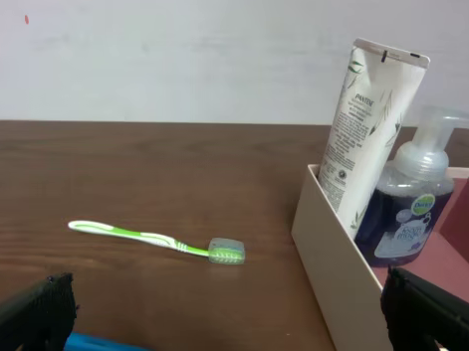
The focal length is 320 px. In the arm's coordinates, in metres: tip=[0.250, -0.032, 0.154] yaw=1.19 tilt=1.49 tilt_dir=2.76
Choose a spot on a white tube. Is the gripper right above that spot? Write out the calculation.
White tube: at (386, 69)
Where the gripper would land: below the picture
Error right in the picture ≈ 0.118 m
Error up in the picture ≈ 0.178 m
Picture right, in the arm's axes = (cos(yaw), sin(yaw)) = (cos(1.19), sin(1.19)) = (0.372, 0.928)
Picture up, in the arm's axes = (-sin(yaw), cos(yaw)) = (-0.928, 0.372)
Move = error right × picture right + error up × picture up = 0.118 × (0.372, 0.928) + 0.178 × (-0.928, 0.372) = (-0.121, 0.176) m
Goal = tip + move = (0.250, -0.032) + (-0.121, 0.176) = (0.129, 0.144) m
Distance to move = √((-0.121)² + 0.176²) = 0.214 m
Lined up (within 0.02 m)? 0.214 ≥ 0.02, so no
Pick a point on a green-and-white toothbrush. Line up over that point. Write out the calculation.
Green-and-white toothbrush: at (225, 253)
Where the gripper would land: below the picture
Error right in the picture ≈ 0.019 m
Error up in the picture ≈ 0.168 m
Picture right, in the arm's axes = (cos(yaw), sin(yaw)) = (cos(1.19), sin(1.19)) = (0.372, 0.928)
Picture up, in the arm's axes = (-sin(yaw), cos(yaw)) = (-0.928, 0.372)
Move = error right × picture right + error up × picture up = 0.019 × (0.372, 0.928) + 0.168 × (-0.928, 0.372) = (-0.149, 0.080) m
Goal = tip + move = (0.250, -0.032) + (-0.149, 0.080) = (0.101, 0.048) m
Distance to move = √((-0.149)² + 0.080²) = 0.169 m
Lined up to begin with (within 0.02 m)? 0.169 ≥ 0.02, so no
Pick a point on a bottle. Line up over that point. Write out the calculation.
Bottle: at (413, 190)
Where the gripper would land: below the picture
Error right in the picture ≈ 0.176 m
Error up in the picture ≈ 0.172 m
Picture right, in the arm's axes = (cos(yaw), sin(yaw)) = (cos(1.19), sin(1.19)) = (0.372, 0.928)
Picture up, in the arm's axes = (-sin(yaw), cos(yaw)) = (-0.928, 0.372)
Move = error right × picture right + error up × picture up = 0.176 × (0.372, 0.928) + 0.172 × (-0.928, 0.372) = (-0.094, 0.227) m
Goal = tip + move = (0.250, -0.032) + (-0.094, 0.227) = (0.156, 0.195) m
Distance to move = √((-0.094)² + 0.227²) = 0.246 m
Lined up to begin with (within 0.02 m)? 0.246 ≥ 0.02, so no
